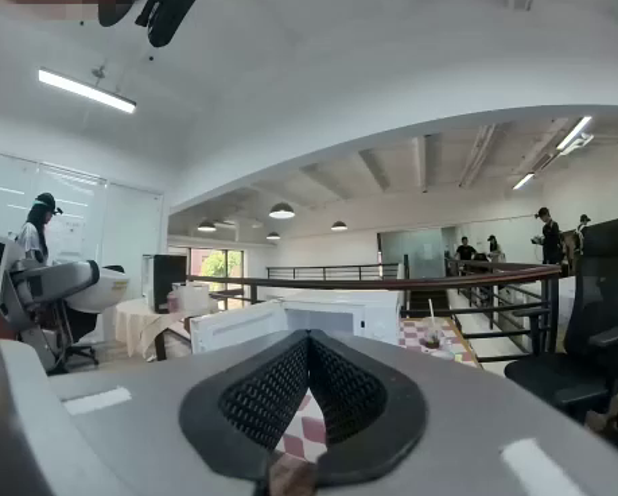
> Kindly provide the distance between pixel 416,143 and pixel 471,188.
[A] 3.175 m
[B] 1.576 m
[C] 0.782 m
A
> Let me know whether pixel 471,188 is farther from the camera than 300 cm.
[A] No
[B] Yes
B
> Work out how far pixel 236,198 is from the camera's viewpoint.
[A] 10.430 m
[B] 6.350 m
B
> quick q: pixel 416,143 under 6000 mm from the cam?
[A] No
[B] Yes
B
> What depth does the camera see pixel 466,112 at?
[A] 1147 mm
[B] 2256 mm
A
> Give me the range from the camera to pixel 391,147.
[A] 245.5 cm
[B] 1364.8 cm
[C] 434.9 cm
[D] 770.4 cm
C
